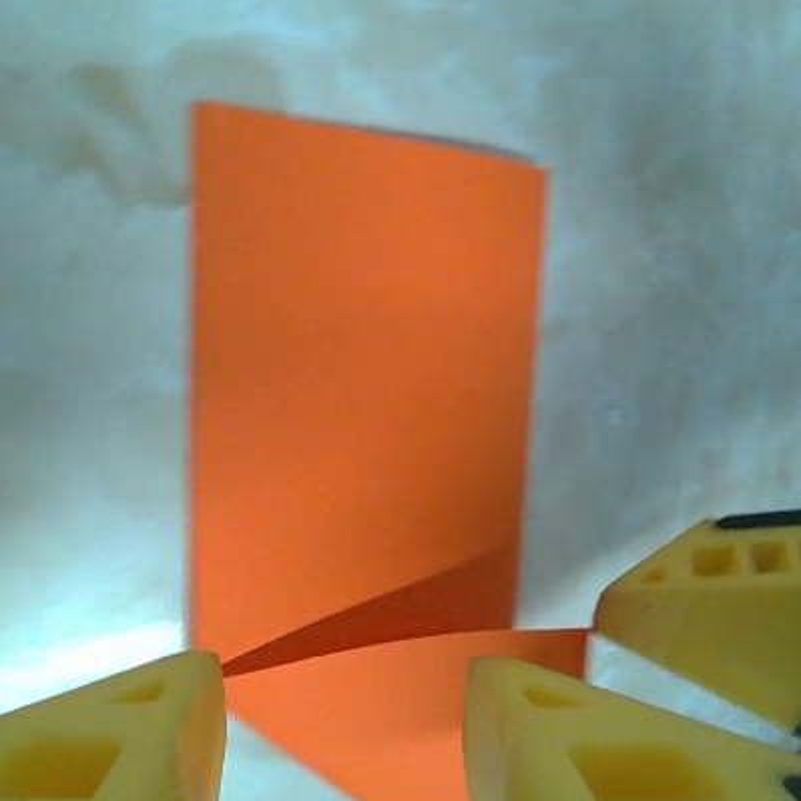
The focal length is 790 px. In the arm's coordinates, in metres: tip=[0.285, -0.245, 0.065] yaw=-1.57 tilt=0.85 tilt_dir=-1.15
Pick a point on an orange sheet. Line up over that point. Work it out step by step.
Orange sheet: pixel (366, 259)
Going straight down, the gripper lands at: (122, 584)
Error right in the image ≈ 0.052 m
Error up in the image ≈ 0.054 m
Image right, in the arm's axes = (cos(yaw), sin(yaw)) = (cos(-1.57), sin(-1.57)) = (0.001, -1.000)
Image up, in the arm's axes = (-sin(yaw), cos(yaw)) = (1.000, 0.001)
Move = error right * image right + error up * image up = 0.052 * (0.001, -1.000) + 0.054 * (1.000, 0.001) = (0.054, -0.052) m
Target = tip + move = (0.285, -0.245) + (0.054, -0.052) = (0.339, -0.297) m
Length of the move = sqrt(0.054^2 + (-0.052)^2) = 0.075 m
Lined up before the move (within 0.02 m)? 0.075 >= 0.02, so no
